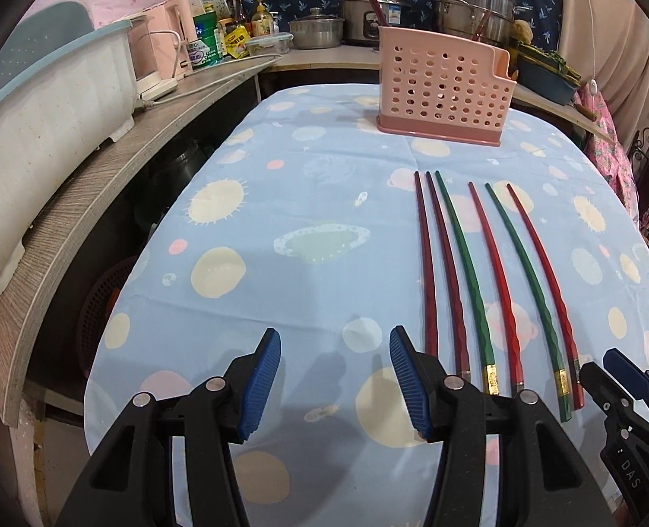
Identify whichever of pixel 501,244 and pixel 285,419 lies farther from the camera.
Pixel 501,244.
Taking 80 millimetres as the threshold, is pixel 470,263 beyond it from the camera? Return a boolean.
True
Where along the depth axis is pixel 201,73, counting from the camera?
Around 480 millimetres.
